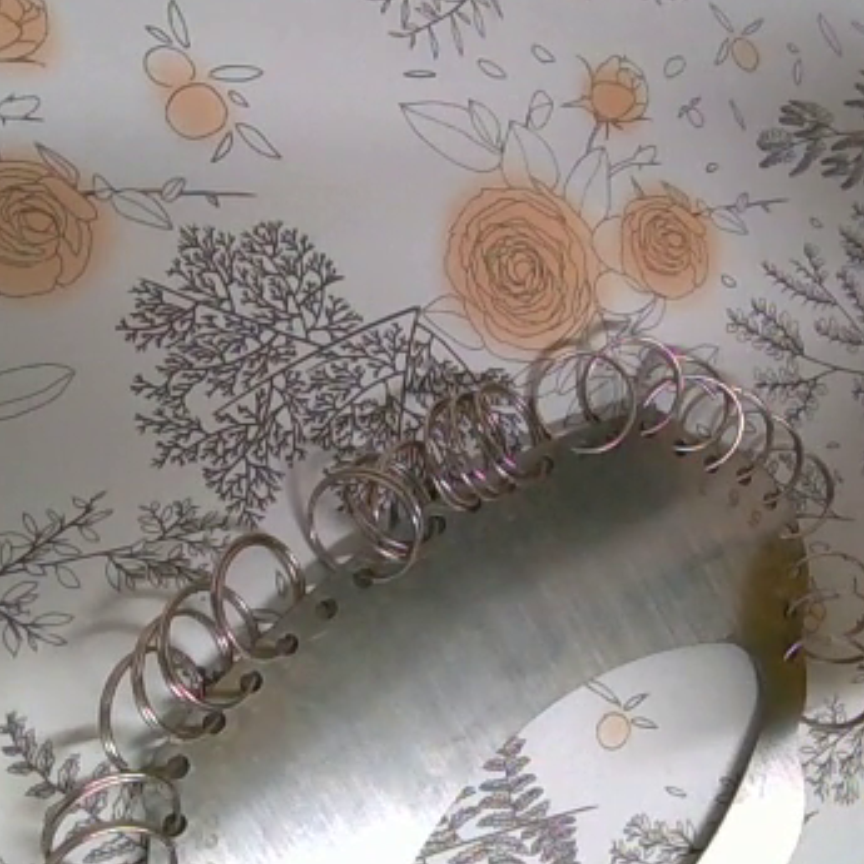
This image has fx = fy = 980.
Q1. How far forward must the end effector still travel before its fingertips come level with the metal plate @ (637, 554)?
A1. 118 millimeters

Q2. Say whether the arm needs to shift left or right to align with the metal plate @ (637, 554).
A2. right

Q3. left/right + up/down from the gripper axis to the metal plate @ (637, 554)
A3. 48 millimeters right, then 46 millimeters down

